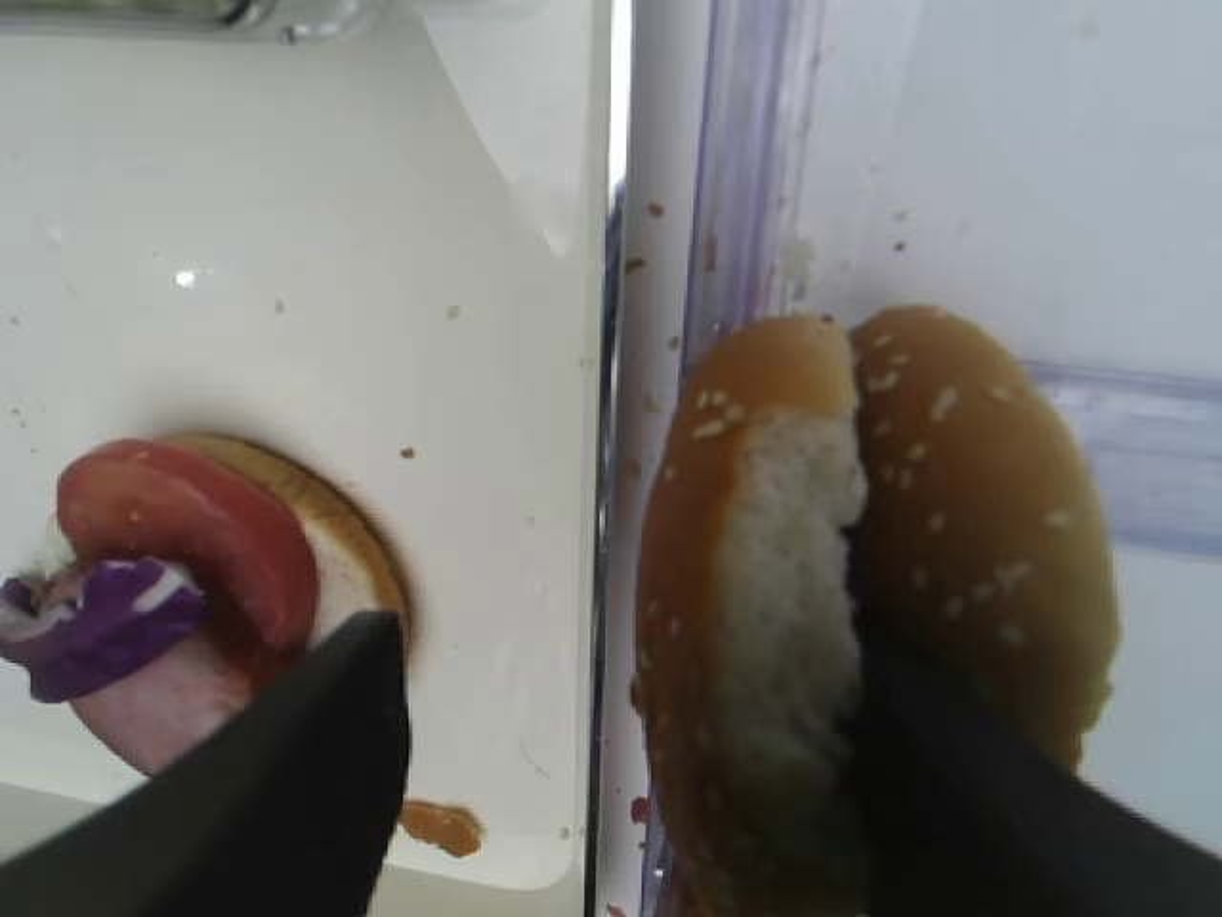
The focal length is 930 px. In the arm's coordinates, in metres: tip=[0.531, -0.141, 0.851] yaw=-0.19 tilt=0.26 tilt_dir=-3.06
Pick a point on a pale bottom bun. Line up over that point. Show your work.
Pale bottom bun: at (749, 677)
Going straight down, the gripper lands at: (710, 434)
Offset right in the picture ≈ 0.018 m
Offset up in the picture ≈ 0.018 m (measured in the arm's xy plane; from this camera angle, the point appears below the landing spot)
Picture right, in the arm's axes = (cos(yaw), sin(yaw)) = (cos(-0.19), sin(-0.19)) = (0.982, -0.189)
Picture up, in the arm's axes = (-sin(yaw), cos(yaw)) = (0.189, 0.982)
Move = offset right × picture right + offset up × picture up = 0.018 × (0.982, -0.189) + 0.018 × (0.189, 0.982) = (0.021, 0.014) m
Goal = tip + move = (0.531, -0.141) + (0.021, 0.014) = (0.552, -0.127) m
Length of the move = √(0.021² + 0.014²) = 0.025 m
Lined up before moving (within 0.02 m)? 0.025 ≥ 0.02, so no
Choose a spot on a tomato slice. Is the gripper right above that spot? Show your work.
Tomato slice: at (138, 497)
Going straight down, the gripper lands at: (710, 434)
Offset right in the picture ≈ -0.111 m
Offset up in the picture ≈ -0.014 m
Picture right, in the arm's axes = (cos(yaw), sin(yaw)) = (cos(-0.19), sin(-0.19)) = (0.982, -0.189)
Picture up, in the arm's axes = (-sin(yaw), cos(yaw)) = (0.189, 0.982)
Move = offset right × picture right + offset up × picture up = -0.111 × (0.982, -0.189) + (-0.014) × (0.189, 0.982) = (-0.112, 0.007) m
Goal = tip + move = (0.531, -0.141) + (-0.112, 0.007) = (0.419, -0.134) m
Length of the move = √((-0.112)² + 0.007²) = 0.112 m
Lined up (within 0.02 m)? 0.112 ≥ 0.02, so no
